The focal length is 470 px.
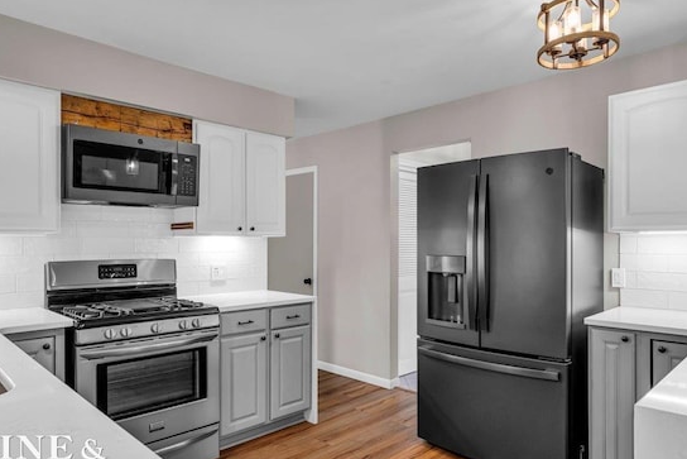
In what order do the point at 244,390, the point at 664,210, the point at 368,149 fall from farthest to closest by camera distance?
the point at 368,149
the point at 244,390
the point at 664,210

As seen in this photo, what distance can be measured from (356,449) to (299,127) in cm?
305

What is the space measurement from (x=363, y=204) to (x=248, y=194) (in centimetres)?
144

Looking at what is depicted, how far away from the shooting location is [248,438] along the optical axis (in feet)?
10.2

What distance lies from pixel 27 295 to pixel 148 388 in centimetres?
89

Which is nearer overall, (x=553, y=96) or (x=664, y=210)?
(x=664, y=210)

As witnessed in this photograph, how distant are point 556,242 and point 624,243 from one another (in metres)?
0.74

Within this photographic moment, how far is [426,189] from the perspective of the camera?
3.09m

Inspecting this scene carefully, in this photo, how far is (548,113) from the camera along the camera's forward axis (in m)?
3.35

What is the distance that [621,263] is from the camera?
2962 millimetres

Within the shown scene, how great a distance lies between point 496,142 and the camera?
3.64 metres

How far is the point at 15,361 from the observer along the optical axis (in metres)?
1.48

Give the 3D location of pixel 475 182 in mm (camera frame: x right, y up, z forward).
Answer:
(782, 276, 2824)

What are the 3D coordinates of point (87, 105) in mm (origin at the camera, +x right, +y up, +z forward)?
(-1494, 721, 2778)

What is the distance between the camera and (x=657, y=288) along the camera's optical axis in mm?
2839

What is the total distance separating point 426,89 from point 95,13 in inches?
87.8

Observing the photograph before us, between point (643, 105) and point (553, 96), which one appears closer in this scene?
point (643, 105)

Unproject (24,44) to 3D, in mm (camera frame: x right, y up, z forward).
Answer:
(-1698, 980, 2541)

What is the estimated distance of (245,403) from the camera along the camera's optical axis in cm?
303

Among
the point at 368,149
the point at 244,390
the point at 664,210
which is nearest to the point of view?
the point at 664,210

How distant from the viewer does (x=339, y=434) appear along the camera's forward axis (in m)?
3.26

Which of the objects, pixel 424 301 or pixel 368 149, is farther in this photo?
pixel 368 149

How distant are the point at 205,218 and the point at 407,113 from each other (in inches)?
81.7
